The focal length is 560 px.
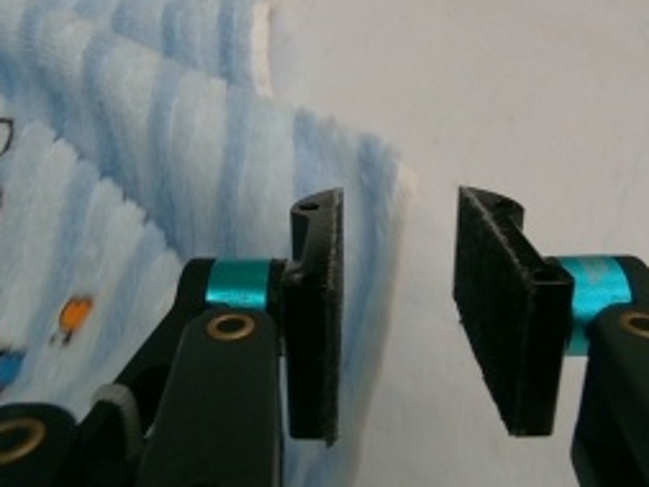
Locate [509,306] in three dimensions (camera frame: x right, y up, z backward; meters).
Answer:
(0.027, -0.009, -0.080)

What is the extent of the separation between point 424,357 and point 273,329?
8.1cm

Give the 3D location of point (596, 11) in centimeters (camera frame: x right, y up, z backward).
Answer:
(11.7, 10.0, -23.0)

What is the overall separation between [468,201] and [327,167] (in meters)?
0.072

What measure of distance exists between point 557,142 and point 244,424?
166 millimetres

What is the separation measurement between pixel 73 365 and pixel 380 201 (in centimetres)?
9.0

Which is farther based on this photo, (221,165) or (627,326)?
(221,165)

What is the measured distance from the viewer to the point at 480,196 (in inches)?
3.85

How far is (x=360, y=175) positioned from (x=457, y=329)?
53 mm

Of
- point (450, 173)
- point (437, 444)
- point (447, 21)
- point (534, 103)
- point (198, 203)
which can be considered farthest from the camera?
point (447, 21)

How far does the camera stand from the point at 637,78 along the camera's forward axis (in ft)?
0.682

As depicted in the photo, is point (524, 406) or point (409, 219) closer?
point (524, 406)

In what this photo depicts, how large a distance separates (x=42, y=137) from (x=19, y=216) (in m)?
0.029

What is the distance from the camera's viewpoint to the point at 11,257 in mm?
148

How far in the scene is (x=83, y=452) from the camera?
0.056 m

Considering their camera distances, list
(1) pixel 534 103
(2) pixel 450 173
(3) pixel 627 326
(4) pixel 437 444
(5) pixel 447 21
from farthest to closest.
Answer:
1. (5) pixel 447 21
2. (1) pixel 534 103
3. (2) pixel 450 173
4. (4) pixel 437 444
5. (3) pixel 627 326

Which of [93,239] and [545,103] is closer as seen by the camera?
[93,239]

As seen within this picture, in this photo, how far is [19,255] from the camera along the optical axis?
0.486ft

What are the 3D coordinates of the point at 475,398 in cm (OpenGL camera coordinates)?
(3.7, -3.8, -13.7)

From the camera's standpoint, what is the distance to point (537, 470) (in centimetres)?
12.9

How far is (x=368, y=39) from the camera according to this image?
8.14 inches

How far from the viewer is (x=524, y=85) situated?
0.200 meters

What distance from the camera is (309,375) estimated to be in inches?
3.08
